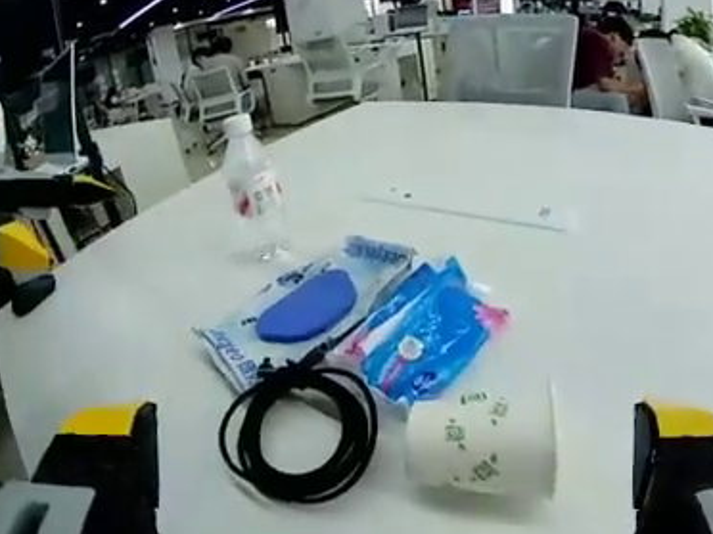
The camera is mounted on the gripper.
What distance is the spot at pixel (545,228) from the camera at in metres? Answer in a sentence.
Its depth is about 0.461 m.
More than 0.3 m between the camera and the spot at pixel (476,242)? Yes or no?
yes
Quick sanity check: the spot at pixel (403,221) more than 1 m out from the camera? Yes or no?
no
